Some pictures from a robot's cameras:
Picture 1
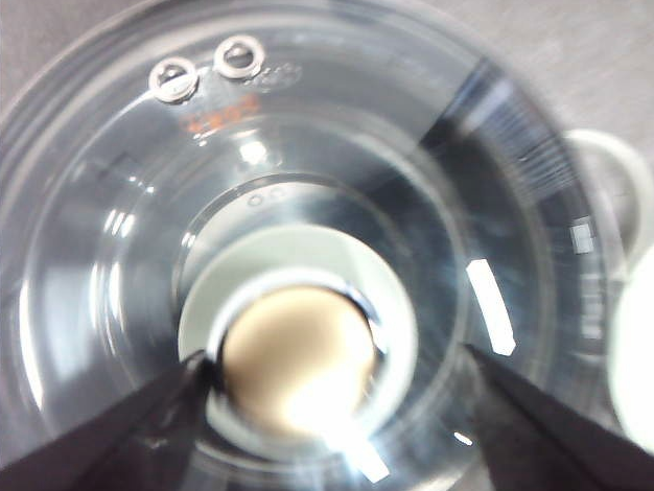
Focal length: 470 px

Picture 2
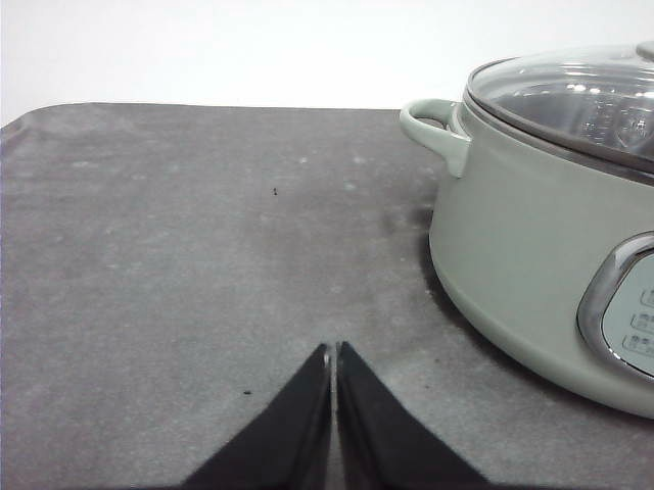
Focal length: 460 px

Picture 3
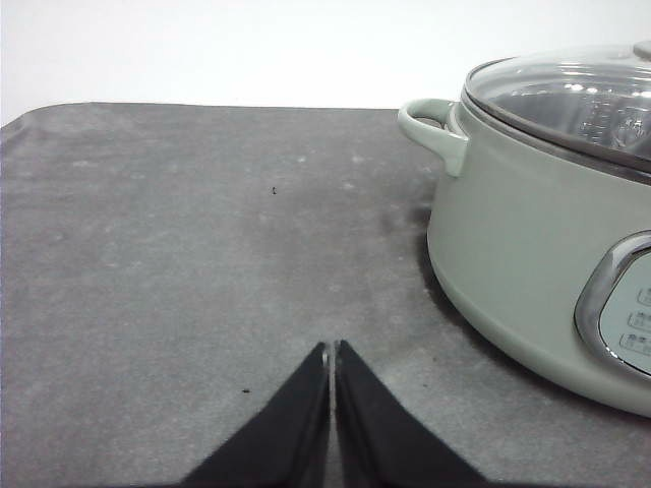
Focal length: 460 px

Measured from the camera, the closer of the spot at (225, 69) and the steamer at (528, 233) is the steamer at (528, 233).
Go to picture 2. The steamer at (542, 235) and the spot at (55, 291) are 12.4 inches apart.
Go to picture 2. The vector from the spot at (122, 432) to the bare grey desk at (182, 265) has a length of 5.7 inches.
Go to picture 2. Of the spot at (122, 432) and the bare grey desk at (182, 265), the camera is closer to the spot at (122, 432).
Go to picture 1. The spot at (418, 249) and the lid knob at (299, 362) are 6.5 inches apart.
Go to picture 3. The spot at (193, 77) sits 27.1 inches from the camera.
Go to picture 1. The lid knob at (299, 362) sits 4.5 inches from the camera.
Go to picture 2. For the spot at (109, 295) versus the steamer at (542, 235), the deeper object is the spot at (109, 295).
